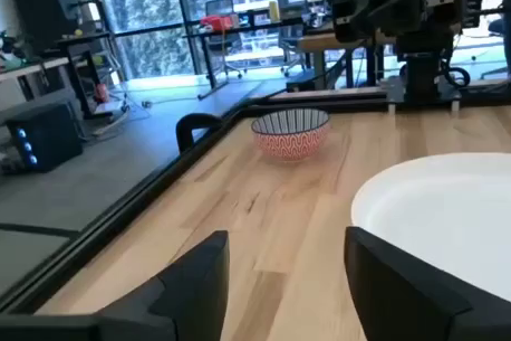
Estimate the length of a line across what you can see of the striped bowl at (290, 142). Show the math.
Physical span ≈ 10.8 cm
Edge pixels: (254, 134), (326, 134)
Span in the image = 326 - 254 = 72 px
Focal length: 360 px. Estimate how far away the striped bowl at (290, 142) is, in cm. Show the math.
Distance from the camera = focal length × physical span / span in the image = 360 × 10.8 / 72 = 54.0 cm
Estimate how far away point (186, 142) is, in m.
0.696
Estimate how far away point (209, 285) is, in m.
0.078
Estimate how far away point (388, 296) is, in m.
0.078
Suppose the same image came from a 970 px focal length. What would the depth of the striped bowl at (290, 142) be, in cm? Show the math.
Distance from the camera = focal length × physical span / span in the image = 970 × 10.8 / 72 = 145.5 cm
